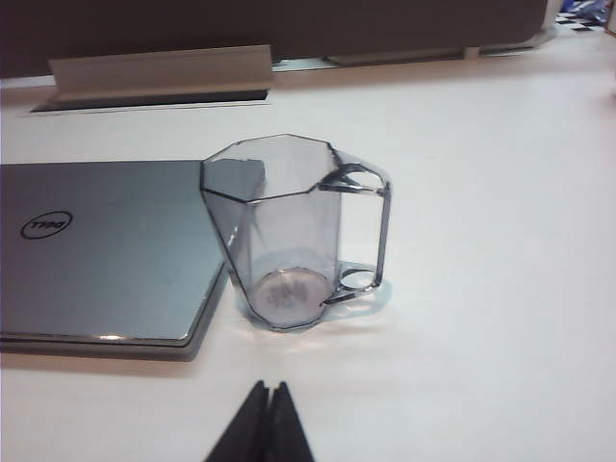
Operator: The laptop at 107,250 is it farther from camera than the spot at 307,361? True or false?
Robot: true
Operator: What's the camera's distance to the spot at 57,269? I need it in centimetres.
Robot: about 31.6 centimetres
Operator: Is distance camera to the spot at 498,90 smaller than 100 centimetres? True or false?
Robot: true
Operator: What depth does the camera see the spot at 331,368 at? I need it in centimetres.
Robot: about 25.4 centimetres
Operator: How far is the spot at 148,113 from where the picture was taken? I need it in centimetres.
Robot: about 63.5 centimetres
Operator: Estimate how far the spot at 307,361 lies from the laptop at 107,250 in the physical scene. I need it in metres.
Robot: about 0.178 metres
